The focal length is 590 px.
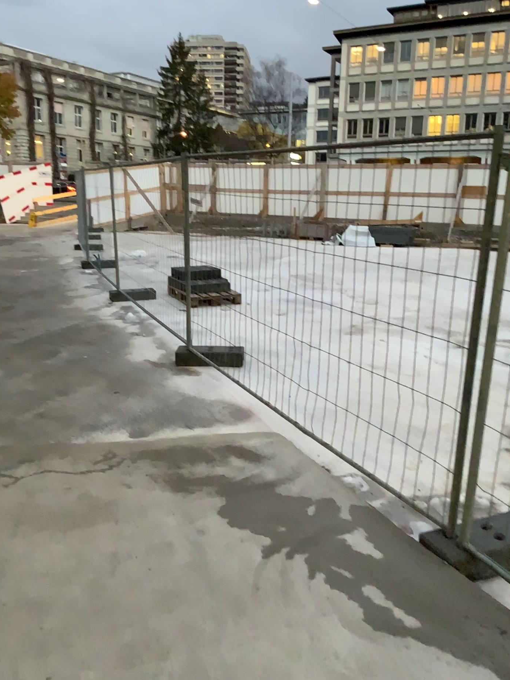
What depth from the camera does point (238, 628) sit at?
221cm

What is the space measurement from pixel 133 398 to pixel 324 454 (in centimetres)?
175

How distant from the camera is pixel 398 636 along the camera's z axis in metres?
2.17

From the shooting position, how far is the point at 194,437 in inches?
159

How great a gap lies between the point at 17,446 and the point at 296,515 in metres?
1.98

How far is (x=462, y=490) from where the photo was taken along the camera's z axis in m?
2.67

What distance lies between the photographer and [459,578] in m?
2.52

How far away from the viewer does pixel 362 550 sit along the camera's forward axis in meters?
2.73

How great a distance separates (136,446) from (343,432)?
4.49ft

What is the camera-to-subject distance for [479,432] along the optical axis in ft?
8.45

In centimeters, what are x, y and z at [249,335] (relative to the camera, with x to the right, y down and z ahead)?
(-4, -3, 458)

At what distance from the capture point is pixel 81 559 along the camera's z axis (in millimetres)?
2635

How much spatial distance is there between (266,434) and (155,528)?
1347 mm

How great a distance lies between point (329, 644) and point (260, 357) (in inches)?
99.0

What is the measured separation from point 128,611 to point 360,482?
5.38 feet

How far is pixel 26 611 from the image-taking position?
2.28 meters

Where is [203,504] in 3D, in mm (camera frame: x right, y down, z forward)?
(-279, 879, 3162)

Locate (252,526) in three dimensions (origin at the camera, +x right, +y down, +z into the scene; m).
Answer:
(-0.01, 0.93, 2.95)
